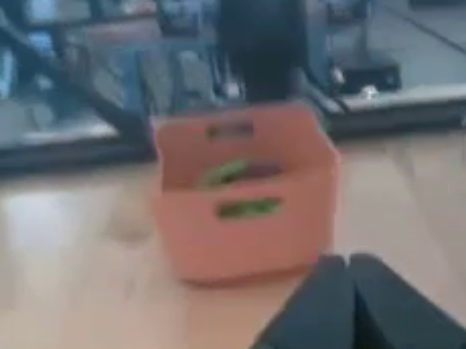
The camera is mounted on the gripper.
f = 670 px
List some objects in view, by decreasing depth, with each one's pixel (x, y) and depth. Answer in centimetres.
1. green vegetable: [225, 173]; 61.7 cm
2. orange plastic bin: [201, 244]; 46.5 cm

